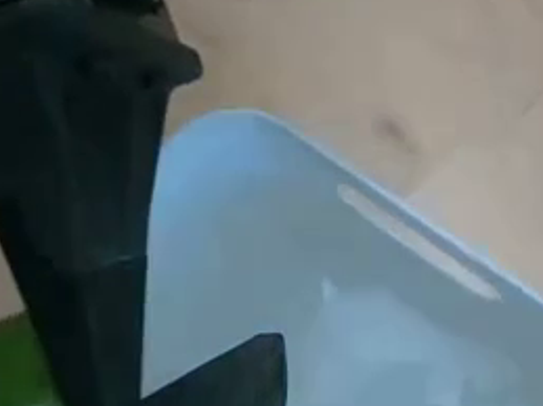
<question>The white tray at (378, 390) is how far from the camera, in centimeters?</question>
<answer>24.4 centimeters</answer>
<question>quick q: the surface at (49, 183) under 30 centimeters from the cam?</question>
<answer>yes</answer>
<question>Which has more distance from the camera: the surface at (361, 38) or the surface at (455, 333)?</question>
<answer>the surface at (361, 38)</answer>
